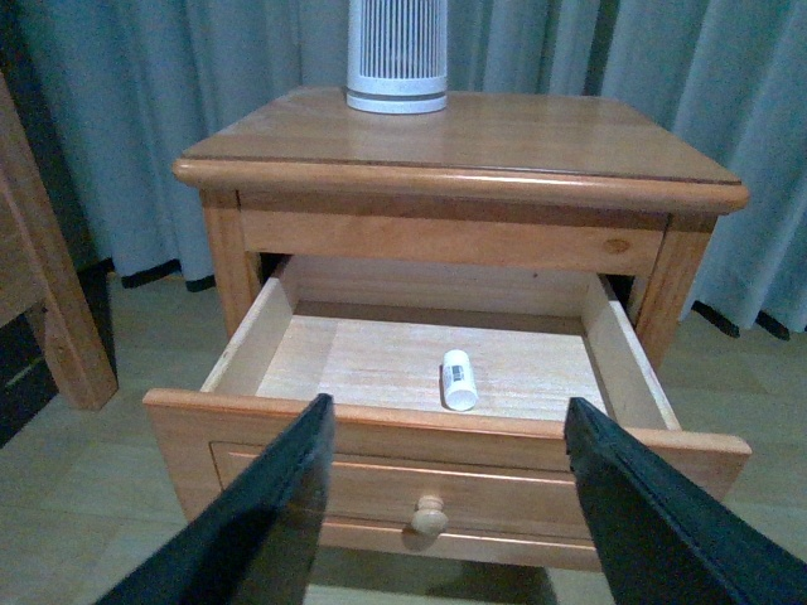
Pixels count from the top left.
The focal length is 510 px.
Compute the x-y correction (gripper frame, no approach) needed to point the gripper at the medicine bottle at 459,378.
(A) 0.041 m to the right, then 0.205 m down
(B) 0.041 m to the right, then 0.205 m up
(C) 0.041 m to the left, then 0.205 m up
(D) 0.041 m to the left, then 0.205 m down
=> A
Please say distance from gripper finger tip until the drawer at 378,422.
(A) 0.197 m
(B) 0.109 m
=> A
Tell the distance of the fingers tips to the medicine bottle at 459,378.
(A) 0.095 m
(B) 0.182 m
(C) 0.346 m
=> C
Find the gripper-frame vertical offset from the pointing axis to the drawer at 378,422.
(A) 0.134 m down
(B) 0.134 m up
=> A
